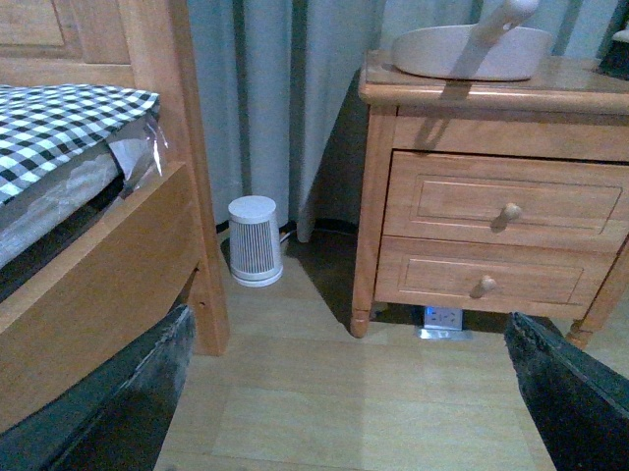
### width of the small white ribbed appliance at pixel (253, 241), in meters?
Around 0.122 m

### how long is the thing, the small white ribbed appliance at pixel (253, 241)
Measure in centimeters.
Around 22.7 cm

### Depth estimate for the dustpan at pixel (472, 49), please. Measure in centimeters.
Around 51.7 cm

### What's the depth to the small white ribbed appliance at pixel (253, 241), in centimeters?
Around 91.7 cm

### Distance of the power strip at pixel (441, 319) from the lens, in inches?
Around 32.1 in

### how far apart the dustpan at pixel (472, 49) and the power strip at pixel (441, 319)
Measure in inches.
Around 20.3 in

